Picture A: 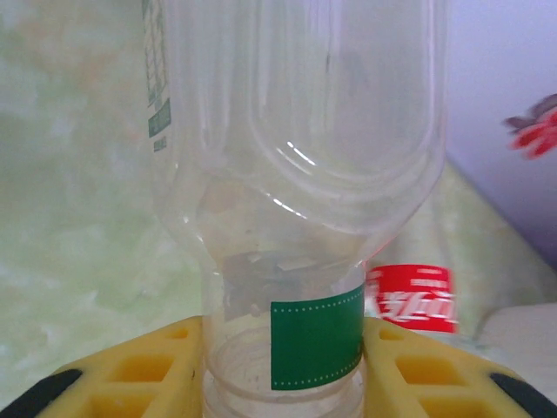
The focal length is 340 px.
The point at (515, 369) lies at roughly 11.6 in from the camera.
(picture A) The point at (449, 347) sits 2.9 in from the camera.
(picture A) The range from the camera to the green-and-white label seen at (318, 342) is 2.7 in.
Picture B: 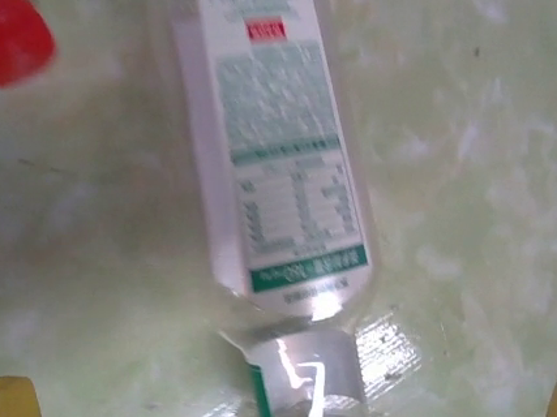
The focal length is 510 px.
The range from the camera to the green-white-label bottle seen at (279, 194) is 6.2 in.
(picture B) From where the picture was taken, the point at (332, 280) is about 6.4 in away.
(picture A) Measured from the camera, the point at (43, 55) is 7.7 in away.
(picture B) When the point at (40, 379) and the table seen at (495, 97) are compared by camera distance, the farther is the table seen at (495, 97).
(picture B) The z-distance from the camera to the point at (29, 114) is 7.9 in.
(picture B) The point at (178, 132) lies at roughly 8.5 in from the camera.
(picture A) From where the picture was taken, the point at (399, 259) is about 12.6 in away.
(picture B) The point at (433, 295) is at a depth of 9.5 in.
